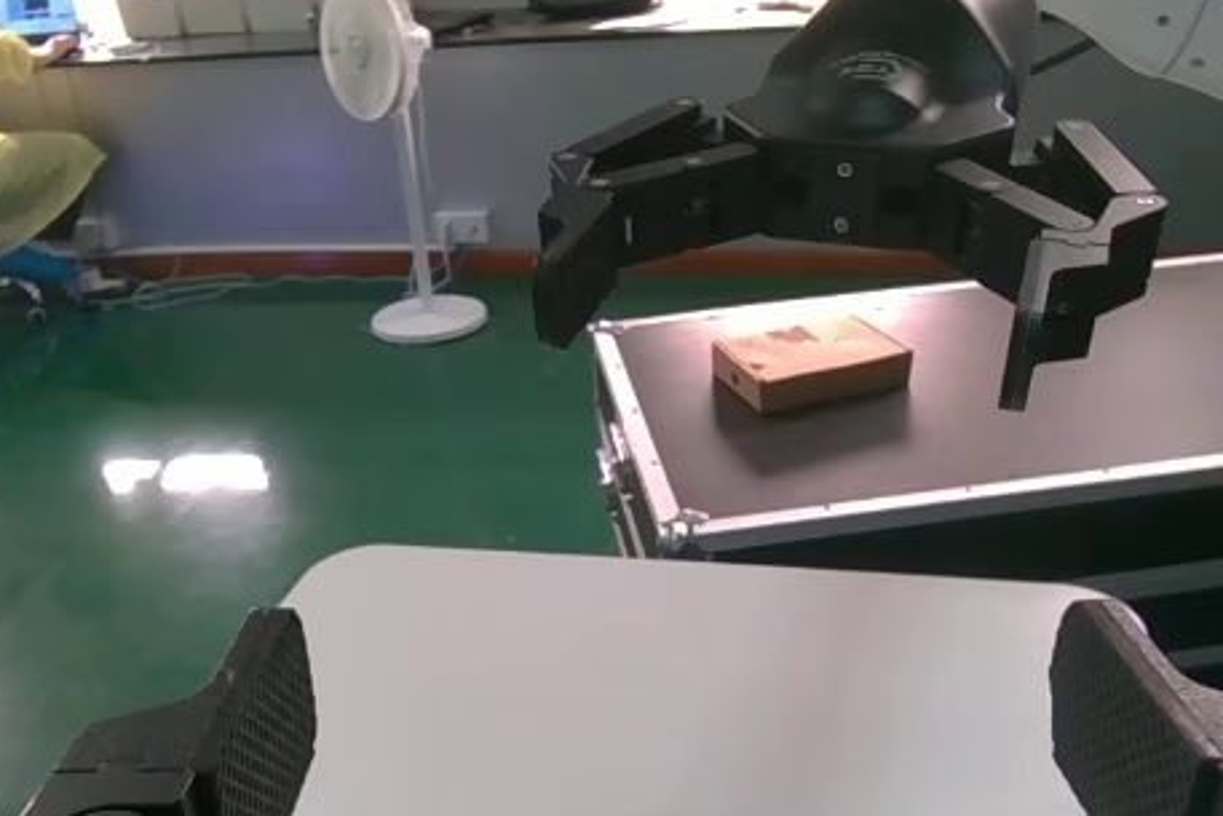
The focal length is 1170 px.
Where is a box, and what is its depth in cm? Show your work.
Pixel: (812, 365)
Endpoints: (719, 379), (909, 348)
Apparent span = √((909 − 719)² + (379 − 348)²) = 193 px
Physical span ≈ 26.9 cm
Depth = focal length × physical span / apparent span = 1170 × 26.9 / 193 = 163.1 cm
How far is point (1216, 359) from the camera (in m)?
1.69
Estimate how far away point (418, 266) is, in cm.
349.1
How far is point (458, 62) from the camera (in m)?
3.62
